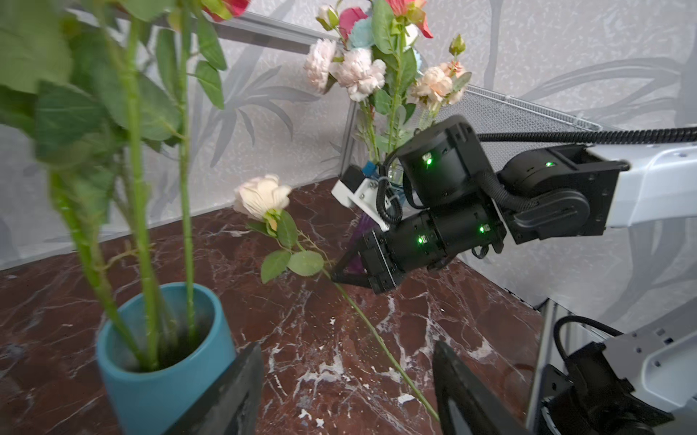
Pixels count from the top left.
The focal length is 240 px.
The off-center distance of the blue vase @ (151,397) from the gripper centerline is 12.0 cm to the left.
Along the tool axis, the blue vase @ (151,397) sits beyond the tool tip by 2.8 cm.
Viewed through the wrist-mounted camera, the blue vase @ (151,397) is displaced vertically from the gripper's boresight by 7.3 cm down.
